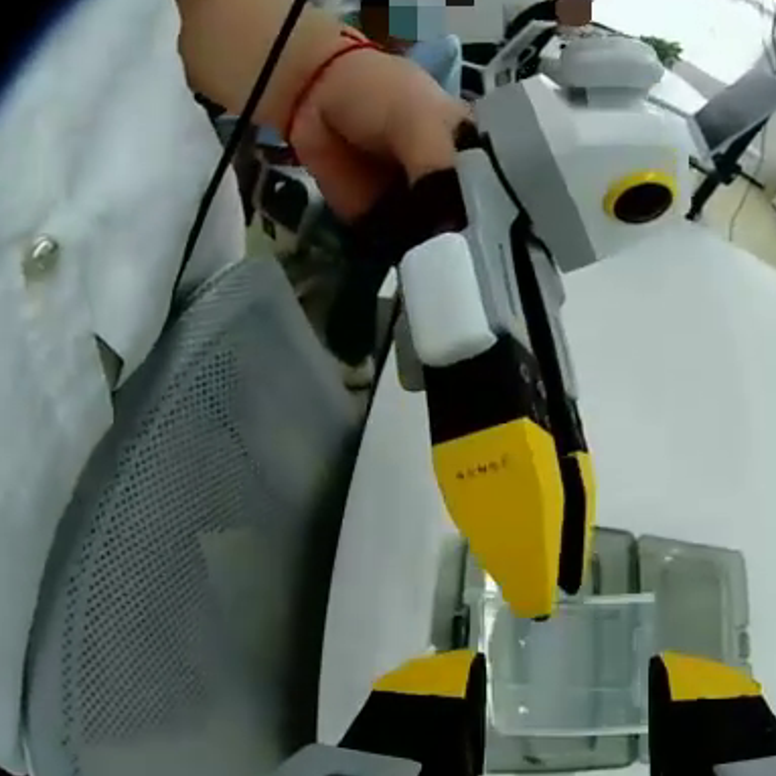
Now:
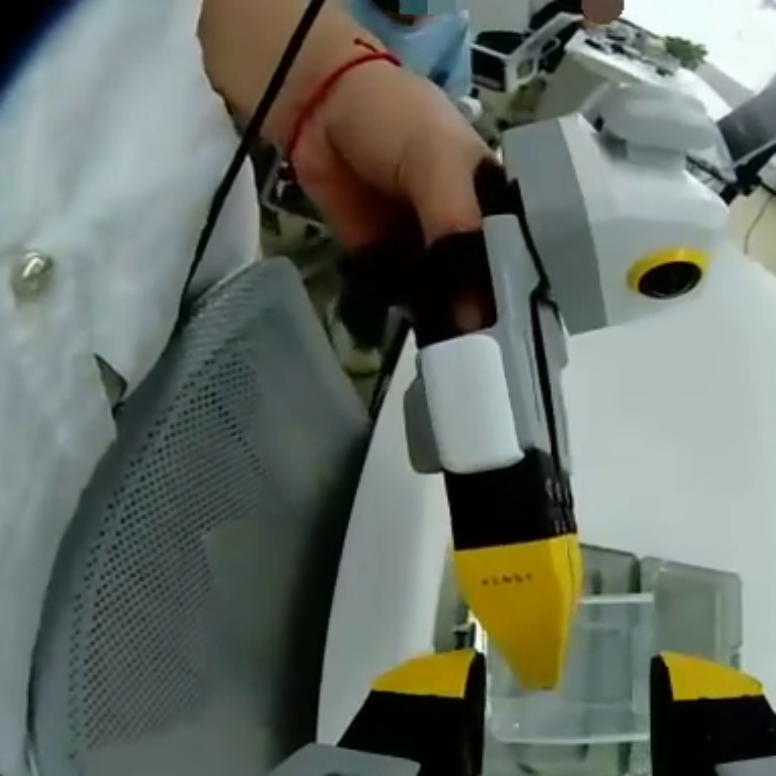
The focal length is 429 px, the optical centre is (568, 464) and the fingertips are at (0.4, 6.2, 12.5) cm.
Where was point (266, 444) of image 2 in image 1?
[258, 441]
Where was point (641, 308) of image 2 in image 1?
[621, 238]
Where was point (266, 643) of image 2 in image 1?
[264, 648]
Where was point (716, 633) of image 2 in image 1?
[721, 612]
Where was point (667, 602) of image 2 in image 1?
[668, 586]
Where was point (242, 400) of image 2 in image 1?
[232, 391]
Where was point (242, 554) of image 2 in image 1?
[239, 559]
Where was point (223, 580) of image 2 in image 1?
[221, 584]
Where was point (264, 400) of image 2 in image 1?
[255, 397]
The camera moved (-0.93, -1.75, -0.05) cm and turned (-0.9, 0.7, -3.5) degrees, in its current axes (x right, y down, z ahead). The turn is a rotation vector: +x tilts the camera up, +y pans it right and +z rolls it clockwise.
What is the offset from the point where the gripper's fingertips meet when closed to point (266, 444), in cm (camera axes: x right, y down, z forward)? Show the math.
Same point in image 1: (258, 441)
Lens distortion: too large to triangulate
Estimated depth ~ 19.2 cm
Right of the camera ~ -16.5 cm
Down from the camera ~ -1.1 cm
Offset = (right, down, depth) - fingertips = (-16.5, -1.1, 19.2) - (0.4, 6.2, 12.5) = (-16.9, -7.3, 6.7) cm
Between the fingers? no
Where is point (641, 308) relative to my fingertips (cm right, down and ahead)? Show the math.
Same point in image 1: (621, 238)
Lens distortion: too large to triangulate
Estimated depth ~ 14.9 cm
Right of the camera ~ 2.7 cm
Down from the camera ~ -5.7 cm
Offset = (right, down, depth) - fingertips = (2.7, -5.7, 14.9) - (0.4, 6.2, 12.5) = (2.3, -11.9, 2.4) cm
Between the fingers? no
